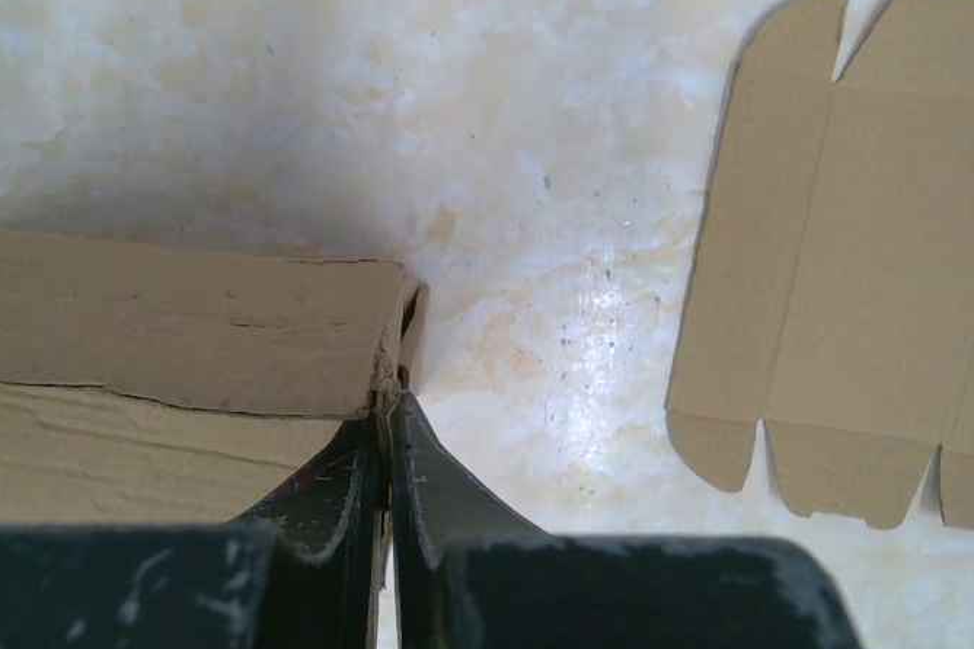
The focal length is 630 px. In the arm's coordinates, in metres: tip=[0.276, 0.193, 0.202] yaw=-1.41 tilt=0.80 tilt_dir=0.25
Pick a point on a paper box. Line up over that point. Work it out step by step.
Paper box: pixel (852, 333)
Going straight down, the gripper lands at: (426, 329)
Gap right in the image ~ 0.218 m
Gap up in the image ~ -0.001 m
Image right, in the arm's axes = (cos(yaw), sin(yaw)) = (cos(-1.41), sin(-1.41)) = (0.160, -0.987)
Image up, in the arm's axes = (-sin(yaw), cos(yaw)) = (0.987, 0.160)
Move = gap right * image right + gap up * image up = 0.218 * (0.160, -0.987) + (-0.001) * (0.987, 0.160) = (0.034, -0.215) m
New position = tip + move = (0.276, 0.193) + (0.034, -0.215) = (0.310, -0.022) m
Distance to move = sqrt(0.034**2 + (-0.215)**2) = 0.218 m
Lined up to begin with (within 0.02 m)? 0.218 >= 0.02, so no
